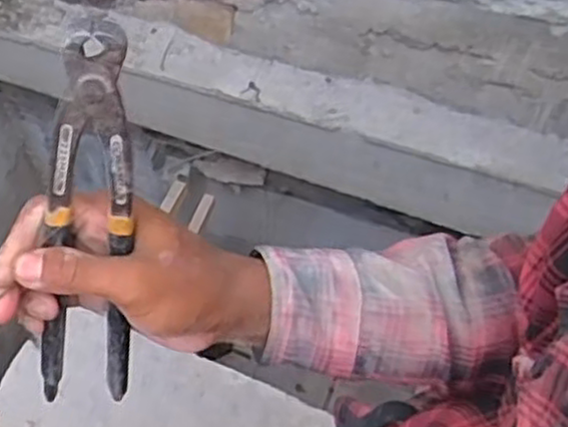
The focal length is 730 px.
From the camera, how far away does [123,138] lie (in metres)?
0.330

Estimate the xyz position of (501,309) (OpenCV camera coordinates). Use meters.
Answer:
(0.122, 0.054, 0.430)

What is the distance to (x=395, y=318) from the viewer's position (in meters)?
0.414

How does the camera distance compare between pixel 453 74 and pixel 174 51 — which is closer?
pixel 453 74

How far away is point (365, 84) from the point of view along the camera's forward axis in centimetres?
218.6

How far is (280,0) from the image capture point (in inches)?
81.17

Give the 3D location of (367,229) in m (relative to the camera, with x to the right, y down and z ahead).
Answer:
(0.323, 0.059, 2.907)

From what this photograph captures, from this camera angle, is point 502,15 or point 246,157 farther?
point 246,157

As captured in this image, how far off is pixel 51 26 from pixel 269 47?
30.68 inches

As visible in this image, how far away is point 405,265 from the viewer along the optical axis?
428 mm

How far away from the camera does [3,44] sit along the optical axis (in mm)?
2422

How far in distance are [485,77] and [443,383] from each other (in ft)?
5.712

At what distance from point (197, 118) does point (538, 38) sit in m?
1.037

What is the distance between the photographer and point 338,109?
7.090 ft

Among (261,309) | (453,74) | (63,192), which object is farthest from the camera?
(453,74)

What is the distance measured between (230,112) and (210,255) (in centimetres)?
190.7

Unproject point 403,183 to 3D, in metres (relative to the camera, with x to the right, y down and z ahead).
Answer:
(0.364, -0.093, 2.283)

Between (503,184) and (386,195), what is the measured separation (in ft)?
1.295

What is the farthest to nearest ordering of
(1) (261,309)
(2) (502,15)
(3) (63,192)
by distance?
1. (2) (502,15)
2. (1) (261,309)
3. (3) (63,192)

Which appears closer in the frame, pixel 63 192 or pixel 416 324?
pixel 63 192

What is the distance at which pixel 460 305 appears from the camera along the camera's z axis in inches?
16.74

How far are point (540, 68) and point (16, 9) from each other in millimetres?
1670

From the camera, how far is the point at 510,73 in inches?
79.22
